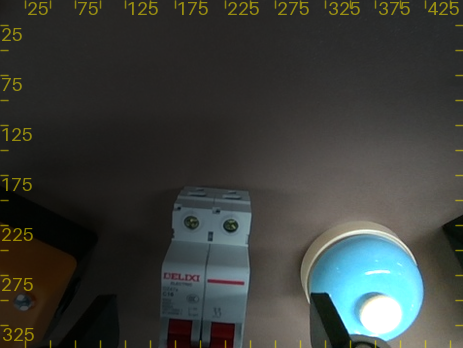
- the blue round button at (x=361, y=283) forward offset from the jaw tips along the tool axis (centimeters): 2
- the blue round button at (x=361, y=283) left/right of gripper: right
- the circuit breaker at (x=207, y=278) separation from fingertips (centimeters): 2
